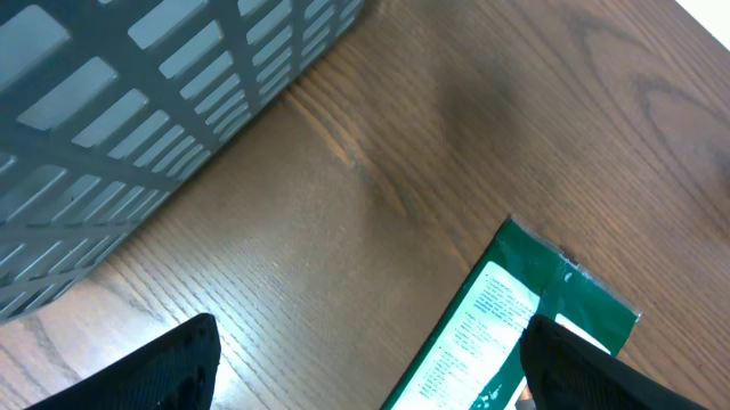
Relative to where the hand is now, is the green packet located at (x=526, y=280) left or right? right
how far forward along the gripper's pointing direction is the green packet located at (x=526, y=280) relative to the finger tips roughly 6.8 in
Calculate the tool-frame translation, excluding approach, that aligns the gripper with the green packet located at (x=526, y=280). right 5.1 in; down 4.6 in
